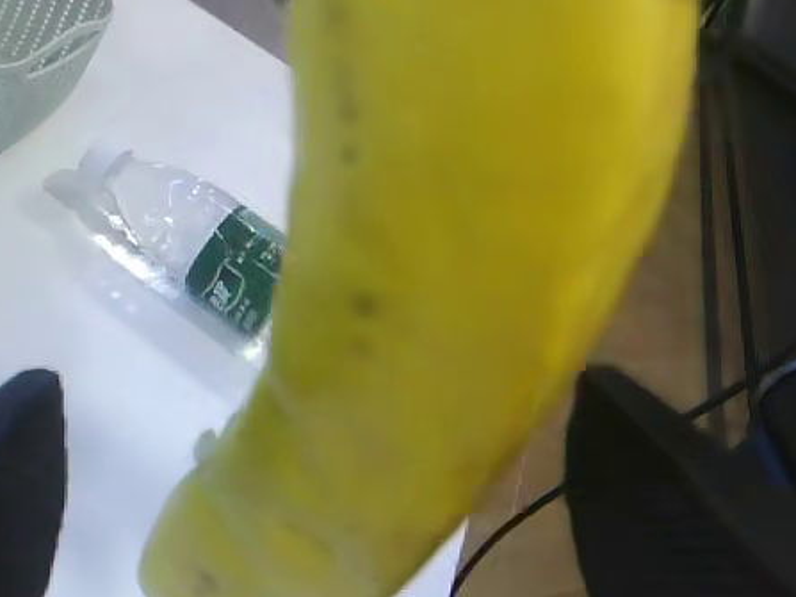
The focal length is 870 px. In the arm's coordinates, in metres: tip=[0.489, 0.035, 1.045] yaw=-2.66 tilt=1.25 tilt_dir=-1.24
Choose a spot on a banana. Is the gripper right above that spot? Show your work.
Banana: at (497, 6)
Spot straight below the gripper: (318, 430)
Offset right in the picture: about -0.015 m, after correcting for the viewing angle (in raw pixels, the point is right of the landing spot)
Offset up in the picture: about 0.000 m
Picture right, in the arm's axes = (cos(yaw), sin(yaw)) = (cos(-2.66), sin(-2.66)) = (-0.886, -0.463)
Picture up, in the arm's axes = (-sin(yaw), cos(yaw)) = (0.463, -0.886)
Move = offset right * picture right + offset up * picture up = -0.015 * (-0.886, -0.463) + 0.000 * (0.463, -0.886) = (0.013, 0.007) m
Target = tip + move = (0.489, 0.035) + (0.013, 0.007) = (0.502, 0.042) m
Length of the move = sqrt(0.013^2 + 0.007^2) = 0.015 m
Lined up (within 0.02 m)? 0.015 < 0.02, so yes
